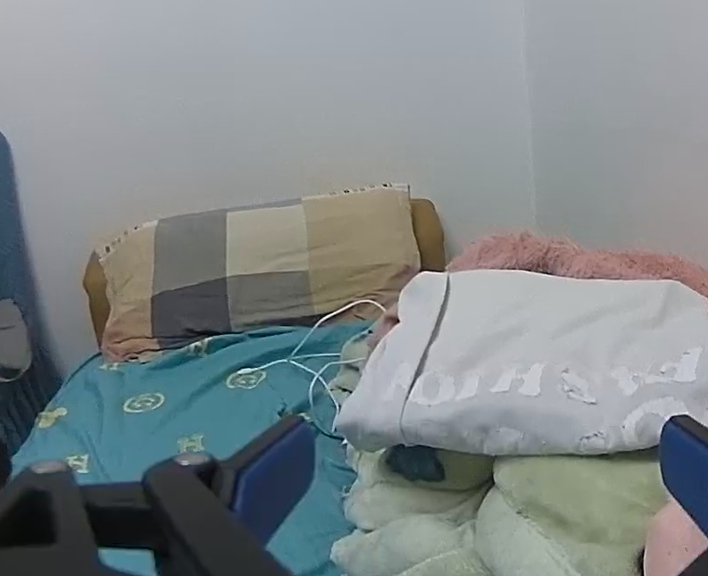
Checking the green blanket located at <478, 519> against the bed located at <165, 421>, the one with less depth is the green blanket.
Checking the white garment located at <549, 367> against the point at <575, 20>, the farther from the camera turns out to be the point at <575, 20>.
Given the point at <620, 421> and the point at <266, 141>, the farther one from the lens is the point at <266, 141>.
